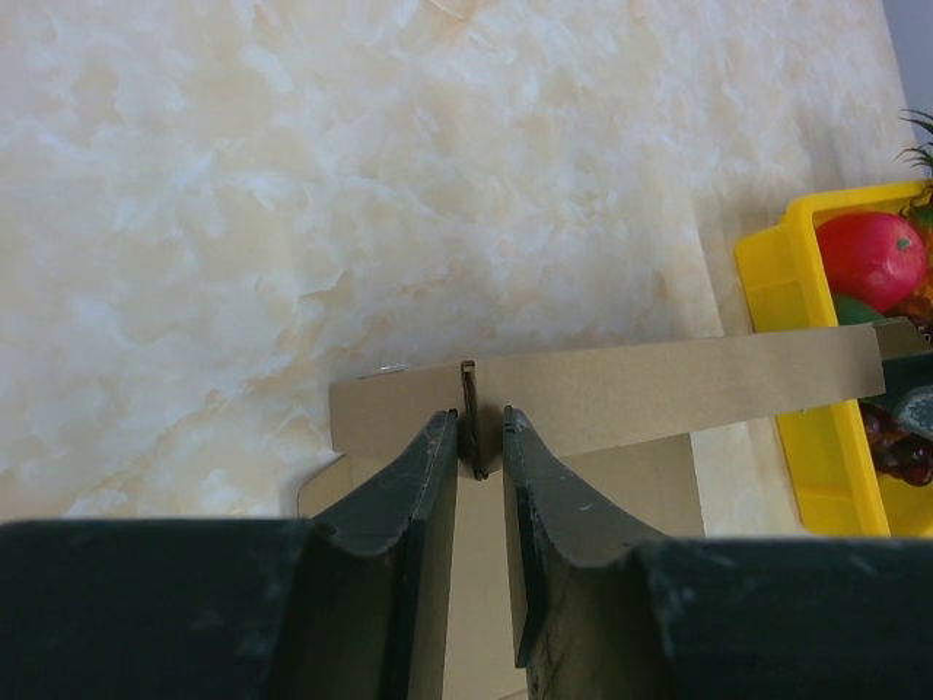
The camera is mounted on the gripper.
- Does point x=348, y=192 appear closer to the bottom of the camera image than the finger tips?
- No.
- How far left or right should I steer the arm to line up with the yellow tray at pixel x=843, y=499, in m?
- 0.241 metres to the right.
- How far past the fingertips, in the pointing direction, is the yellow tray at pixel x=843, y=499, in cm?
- Still 8.5 centimetres.
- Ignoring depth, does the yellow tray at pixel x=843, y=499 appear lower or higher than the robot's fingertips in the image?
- The yellow tray at pixel x=843, y=499 is lower in the image.
